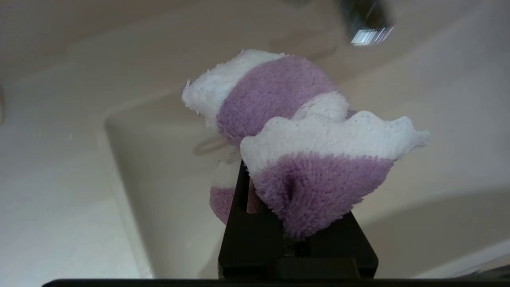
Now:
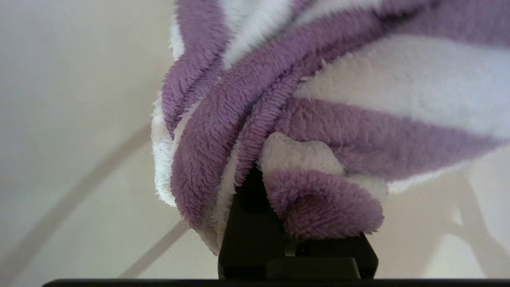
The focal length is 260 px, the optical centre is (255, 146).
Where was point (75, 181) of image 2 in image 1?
[159, 180]
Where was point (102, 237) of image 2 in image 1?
[167, 199]
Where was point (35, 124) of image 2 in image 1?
[150, 161]
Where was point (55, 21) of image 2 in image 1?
[154, 133]
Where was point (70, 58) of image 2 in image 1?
[157, 143]
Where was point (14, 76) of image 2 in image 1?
[146, 148]
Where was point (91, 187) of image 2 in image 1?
[164, 182]
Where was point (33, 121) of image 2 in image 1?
[149, 160]
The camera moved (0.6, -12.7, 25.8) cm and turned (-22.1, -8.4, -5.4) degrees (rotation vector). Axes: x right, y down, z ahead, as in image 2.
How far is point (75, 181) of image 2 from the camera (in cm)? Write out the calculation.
In image 1: (159, 180)
Lens distortion: small
Corrected for the turn = (159, 180) rotated by (22.1, 8.4, 5.4) degrees = (201, 71)
Disparity in x = 201 - 75 = 126 px
Pixels from centre = 201 - 255 = -54 px
Depth = (focal length * move right - pixels from centre * move ahead) / disparity = (260 * 0.6 - (-54) * 25.8) / 126 = (156 - (-1393.2)) / 126 = 1549.2 / 126 = 12.3 cm
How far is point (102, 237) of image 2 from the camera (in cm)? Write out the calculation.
In image 1: (167, 199)
Lens distortion: small
Corrected for the turn = (167, 199) rotated by (22.1, 8.4, 5.4) degrees = (208, 91)
Disparity in y = 91 - 237 = -146 px
Pixels from centre = 91 - 146 = -55 px
Depth = (focal length * move down - pixels from centre * move ahead) / disparity = (260 * (-12.7) - (-55) * 25.8) / (-146) = (-3302 - (-1419)) / (-146) = -1883 / (-146) = 12.9 cm
